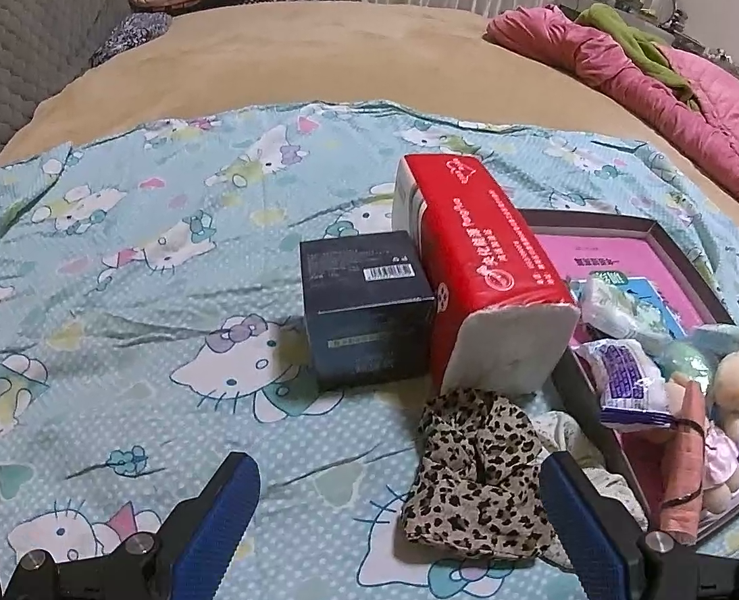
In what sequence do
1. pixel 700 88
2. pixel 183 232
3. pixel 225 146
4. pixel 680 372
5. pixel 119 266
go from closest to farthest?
pixel 680 372
pixel 119 266
pixel 183 232
pixel 225 146
pixel 700 88

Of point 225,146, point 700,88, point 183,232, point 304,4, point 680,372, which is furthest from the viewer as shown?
point 304,4

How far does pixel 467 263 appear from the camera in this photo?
223mm

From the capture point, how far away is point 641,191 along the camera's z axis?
1.601ft

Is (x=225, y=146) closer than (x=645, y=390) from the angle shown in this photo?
No

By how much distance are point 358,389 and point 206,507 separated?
185mm

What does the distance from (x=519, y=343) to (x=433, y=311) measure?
0.174ft

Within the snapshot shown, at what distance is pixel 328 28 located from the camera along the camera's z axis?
3.148 ft

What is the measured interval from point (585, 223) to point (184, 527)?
41.9cm

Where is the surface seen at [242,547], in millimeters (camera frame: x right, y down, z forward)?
(-72, 130, 188)

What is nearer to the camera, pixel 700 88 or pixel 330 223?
pixel 330 223

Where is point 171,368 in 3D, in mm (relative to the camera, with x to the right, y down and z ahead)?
(-138, 44, 262)

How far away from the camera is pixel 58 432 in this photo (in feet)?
0.682

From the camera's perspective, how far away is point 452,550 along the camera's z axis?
180 millimetres

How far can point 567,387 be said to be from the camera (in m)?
0.256

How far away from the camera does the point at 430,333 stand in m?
0.249

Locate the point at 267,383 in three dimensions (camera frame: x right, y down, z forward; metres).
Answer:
(-0.067, 0.053, 0.262)

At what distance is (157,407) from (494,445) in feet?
0.682

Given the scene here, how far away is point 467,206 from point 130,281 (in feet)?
0.890

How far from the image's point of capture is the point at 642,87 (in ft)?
2.374

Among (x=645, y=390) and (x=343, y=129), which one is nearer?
(x=645, y=390)

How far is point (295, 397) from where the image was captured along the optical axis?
0.256 m

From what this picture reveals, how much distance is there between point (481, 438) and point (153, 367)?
0.727 feet
